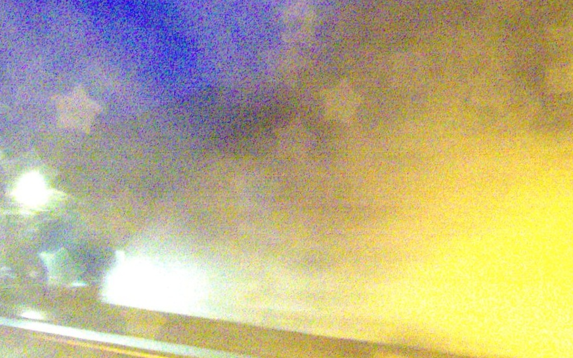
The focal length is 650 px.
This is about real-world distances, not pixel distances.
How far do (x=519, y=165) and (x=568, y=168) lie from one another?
549mm

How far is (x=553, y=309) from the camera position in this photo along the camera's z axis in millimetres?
6442

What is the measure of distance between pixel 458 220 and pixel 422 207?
52 cm

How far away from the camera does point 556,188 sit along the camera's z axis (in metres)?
6.62

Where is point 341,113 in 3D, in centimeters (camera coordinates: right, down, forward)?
(74, -83, 871)

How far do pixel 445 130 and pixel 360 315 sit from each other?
249 centimetres

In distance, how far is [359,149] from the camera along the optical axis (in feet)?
28.0

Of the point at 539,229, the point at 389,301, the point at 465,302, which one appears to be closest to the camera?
the point at 539,229

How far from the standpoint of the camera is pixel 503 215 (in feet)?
23.1

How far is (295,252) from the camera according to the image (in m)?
9.31

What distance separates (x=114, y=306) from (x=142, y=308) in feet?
3.12

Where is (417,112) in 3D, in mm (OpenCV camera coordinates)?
(1557, -762, 7860)

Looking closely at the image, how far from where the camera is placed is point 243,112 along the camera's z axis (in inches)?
406

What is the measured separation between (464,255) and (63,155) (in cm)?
4882

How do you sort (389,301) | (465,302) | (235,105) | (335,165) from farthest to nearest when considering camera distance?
(235,105) → (335,165) → (389,301) → (465,302)

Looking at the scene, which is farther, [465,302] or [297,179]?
[297,179]

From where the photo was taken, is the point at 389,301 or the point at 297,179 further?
the point at 297,179

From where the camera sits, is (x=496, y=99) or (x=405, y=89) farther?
(x=405, y=89)

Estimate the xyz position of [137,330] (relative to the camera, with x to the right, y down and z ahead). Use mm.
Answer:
(-2799, 2787, 12209)

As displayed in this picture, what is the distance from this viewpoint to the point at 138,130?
144ft

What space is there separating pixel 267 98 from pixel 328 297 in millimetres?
3006

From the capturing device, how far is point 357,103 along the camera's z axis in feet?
28.0

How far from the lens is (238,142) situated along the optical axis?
10433 mm
